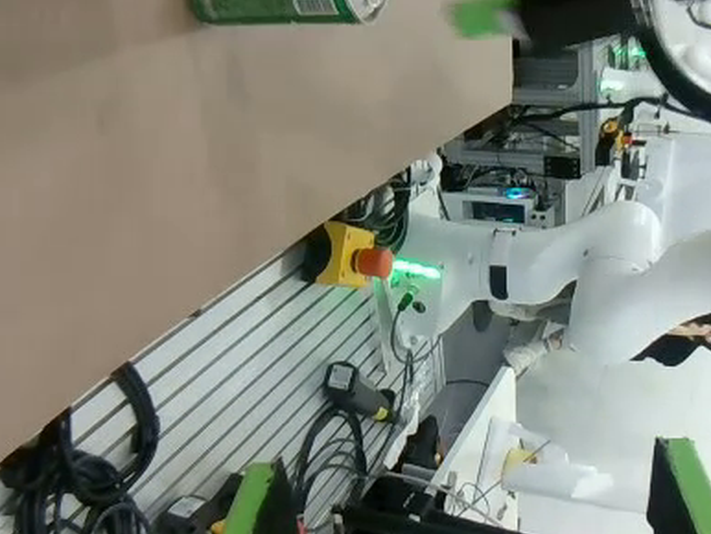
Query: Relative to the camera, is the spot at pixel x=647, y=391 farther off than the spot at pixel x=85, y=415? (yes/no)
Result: yes
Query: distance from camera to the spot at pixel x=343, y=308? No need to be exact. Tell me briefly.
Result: I'd estimate 94 centimetres.
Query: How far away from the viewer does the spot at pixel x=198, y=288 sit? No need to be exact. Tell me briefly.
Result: 48 centimetres or so.
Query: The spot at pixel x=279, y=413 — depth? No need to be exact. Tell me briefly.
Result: Estimated at 83 centimetres.
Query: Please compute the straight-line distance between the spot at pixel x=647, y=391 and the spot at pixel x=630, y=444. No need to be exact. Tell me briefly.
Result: 53 centimetres or so.
